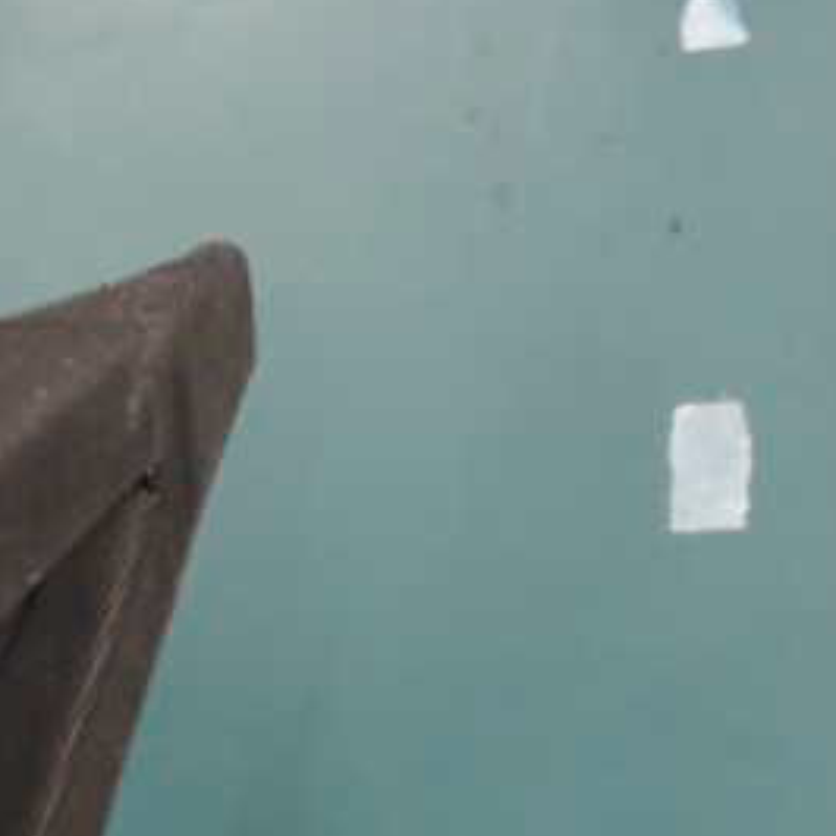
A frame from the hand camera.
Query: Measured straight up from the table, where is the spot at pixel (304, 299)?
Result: approximately 0 mm
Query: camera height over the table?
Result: approximately 229 mm
